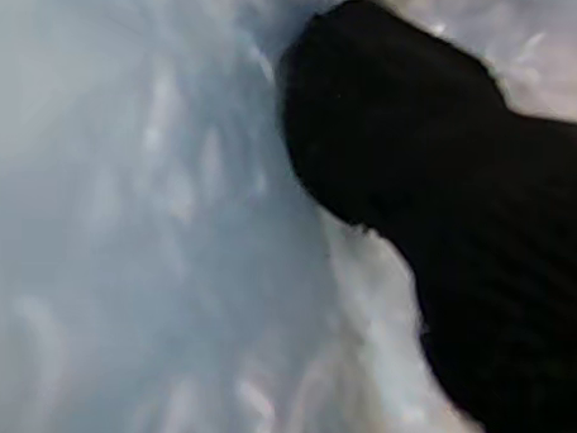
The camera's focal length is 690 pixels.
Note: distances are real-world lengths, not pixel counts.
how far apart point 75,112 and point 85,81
0.5 cm.
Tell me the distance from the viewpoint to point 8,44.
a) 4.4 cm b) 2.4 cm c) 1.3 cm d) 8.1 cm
d
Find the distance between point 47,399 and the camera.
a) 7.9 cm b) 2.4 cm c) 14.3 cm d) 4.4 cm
a
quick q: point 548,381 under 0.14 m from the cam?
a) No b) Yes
b
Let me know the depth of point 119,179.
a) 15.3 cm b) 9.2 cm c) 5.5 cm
b
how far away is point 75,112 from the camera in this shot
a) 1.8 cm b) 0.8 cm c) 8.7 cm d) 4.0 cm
c
